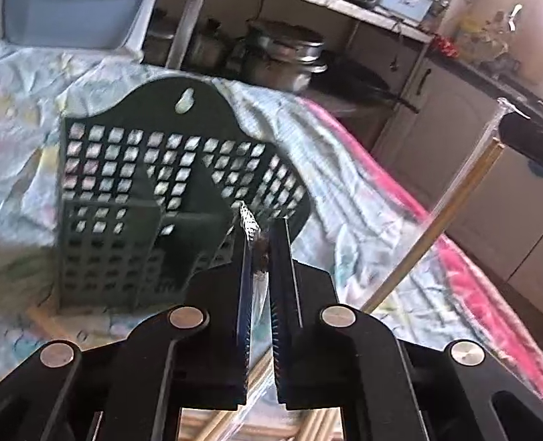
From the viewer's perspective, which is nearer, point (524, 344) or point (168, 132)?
point (168, 132)

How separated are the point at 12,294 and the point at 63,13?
57.9 centimetres

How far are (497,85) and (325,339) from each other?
1716 mm

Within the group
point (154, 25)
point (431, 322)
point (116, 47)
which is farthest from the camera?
point (154, 25)

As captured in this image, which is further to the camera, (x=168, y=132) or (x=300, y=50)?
(x=300, y=50)

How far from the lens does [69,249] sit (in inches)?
9.40

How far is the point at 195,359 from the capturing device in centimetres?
7.7

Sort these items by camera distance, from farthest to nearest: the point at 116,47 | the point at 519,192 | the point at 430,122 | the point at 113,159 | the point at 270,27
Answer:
1. the point at 430,122
2. the point at 519,192
3. the point at 270,27
4. the point at 116,47
5. the point at 113,159

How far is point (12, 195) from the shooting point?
12.60 inches

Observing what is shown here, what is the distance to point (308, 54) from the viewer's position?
1084 millimetres

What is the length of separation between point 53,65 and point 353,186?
49.0 cm

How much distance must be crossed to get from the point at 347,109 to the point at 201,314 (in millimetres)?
1434

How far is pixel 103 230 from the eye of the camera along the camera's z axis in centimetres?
23.9

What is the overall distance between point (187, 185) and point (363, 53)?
1652 mm

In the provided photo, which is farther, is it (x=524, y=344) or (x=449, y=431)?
(x=524, y=344)

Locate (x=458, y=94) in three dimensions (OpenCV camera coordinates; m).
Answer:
(0.781, -0.487, 1.522)

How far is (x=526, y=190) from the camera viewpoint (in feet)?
4.67

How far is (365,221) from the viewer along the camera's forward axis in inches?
20.95

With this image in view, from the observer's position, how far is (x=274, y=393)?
0.966ft

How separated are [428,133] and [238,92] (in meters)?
1.20

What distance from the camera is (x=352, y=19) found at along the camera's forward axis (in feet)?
5.55

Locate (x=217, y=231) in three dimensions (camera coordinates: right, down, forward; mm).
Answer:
(-36, 8, 278)

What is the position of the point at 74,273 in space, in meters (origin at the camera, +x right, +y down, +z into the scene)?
(-0.130, 0.040, 0.255)
